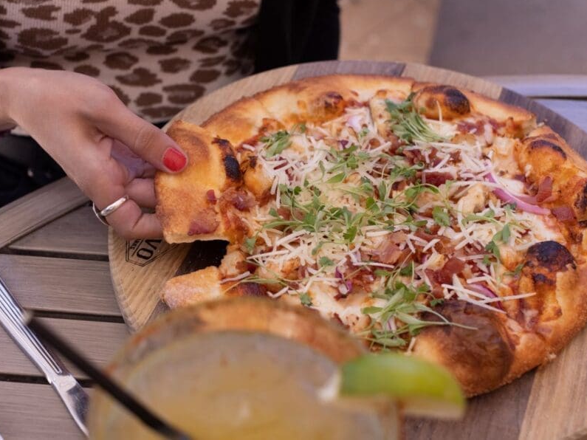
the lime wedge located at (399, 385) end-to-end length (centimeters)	5.2
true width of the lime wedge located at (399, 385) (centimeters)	2.3
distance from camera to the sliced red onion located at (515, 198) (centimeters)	72.3
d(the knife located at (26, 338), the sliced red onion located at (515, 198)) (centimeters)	31.5
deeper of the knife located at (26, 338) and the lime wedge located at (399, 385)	knife
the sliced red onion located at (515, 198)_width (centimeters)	0.6
